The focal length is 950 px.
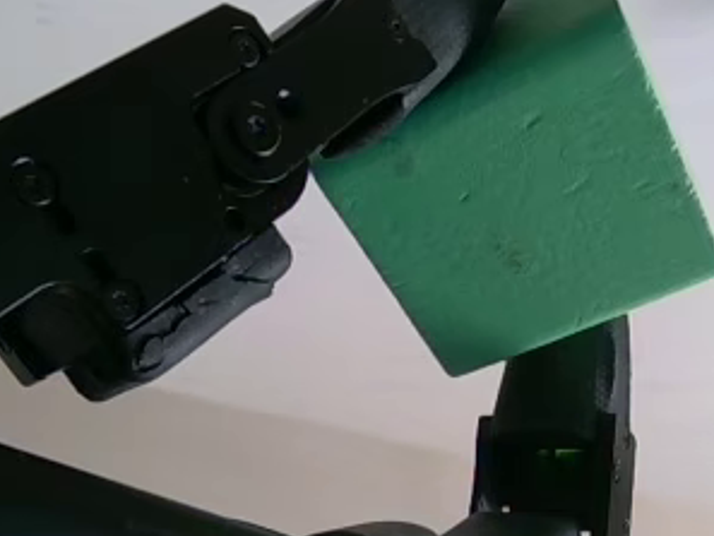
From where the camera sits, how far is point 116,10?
0.399 meters

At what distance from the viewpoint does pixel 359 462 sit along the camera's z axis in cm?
72.1

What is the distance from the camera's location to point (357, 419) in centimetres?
68.9

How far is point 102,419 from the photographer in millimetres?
659

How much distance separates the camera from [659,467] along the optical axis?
73.3 cm

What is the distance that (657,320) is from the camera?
0.559 m

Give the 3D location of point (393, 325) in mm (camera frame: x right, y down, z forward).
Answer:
(22, 36, 579)

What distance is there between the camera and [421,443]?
2.369 ft

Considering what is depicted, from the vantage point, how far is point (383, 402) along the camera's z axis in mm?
664

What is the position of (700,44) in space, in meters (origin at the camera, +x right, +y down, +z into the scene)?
(0.140, -0.091, 0.391)

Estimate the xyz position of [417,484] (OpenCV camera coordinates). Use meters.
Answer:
(0.048, 0.173, 0.740)

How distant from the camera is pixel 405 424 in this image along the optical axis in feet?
2.270
